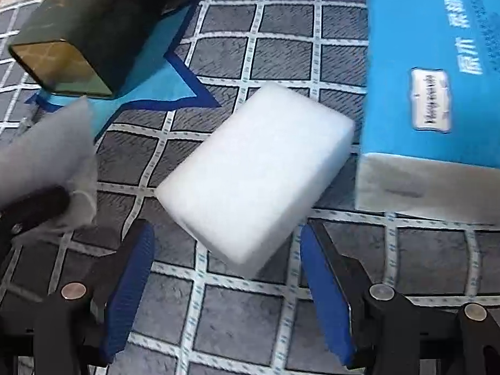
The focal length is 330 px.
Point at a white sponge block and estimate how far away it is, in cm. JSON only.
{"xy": [248, 185], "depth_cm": 12.7}
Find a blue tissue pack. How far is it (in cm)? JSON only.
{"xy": [456, 141], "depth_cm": 9.5}
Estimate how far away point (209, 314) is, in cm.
13.9
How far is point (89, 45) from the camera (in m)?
0.188
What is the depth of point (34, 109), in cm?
23.7
